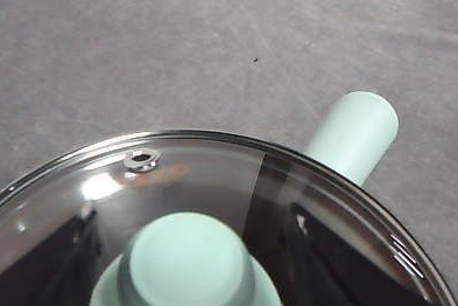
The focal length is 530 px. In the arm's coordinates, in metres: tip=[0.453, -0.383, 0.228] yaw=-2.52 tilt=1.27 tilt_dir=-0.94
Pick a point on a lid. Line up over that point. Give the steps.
Lid: pixel (132, 179)
Where the gripper would land: (196, 227)
Gap right in the image ≈ -0.024 m
Gap up in the image ≈ 0.055 m
Image right, in the arm's axes = (cos(yaw), sin(yaw)) = (cos(-2.52), sin(-2.52)) = (-0.813, -0.582)
Image up, in the arm's axes = (-sin(yaw), cos(yaw)) = (0.582, -0.813)
Move = gap right * image right + gap up * image up = -0.024 * (-0.813, -0.582) + 0.055 * (0.582, -0.813) = (0.052, -0.031) m
New position = tip + move = (0.453, -0.383) + (0.052, -0.031) = (0.505, -0.414) m
Length of the move = sqrt(0.052^2 + (-0.031)^2) = 0.061 m
Lined up already (within 0.02 m)? 0.061 >= 0.02, so no
